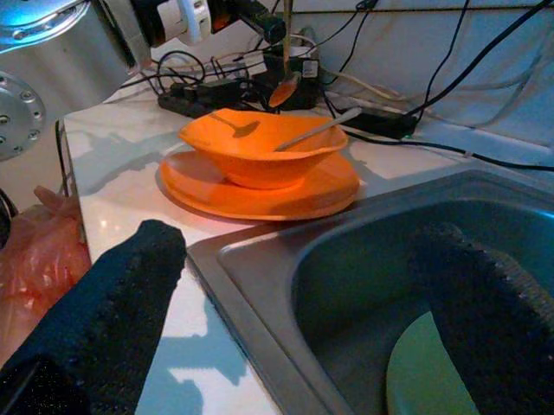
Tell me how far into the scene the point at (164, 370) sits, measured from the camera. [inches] 8.3 inches.
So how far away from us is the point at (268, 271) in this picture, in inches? It's about 11.2 inches away.
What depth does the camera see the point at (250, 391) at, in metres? Estimated at 0.199 metres.
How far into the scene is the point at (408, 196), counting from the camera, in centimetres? The camera is 40.3 centimetres from the point at (408, 196).
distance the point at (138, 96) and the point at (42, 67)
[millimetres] I get 647 millimetres.
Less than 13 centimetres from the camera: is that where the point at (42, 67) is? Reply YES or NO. NO
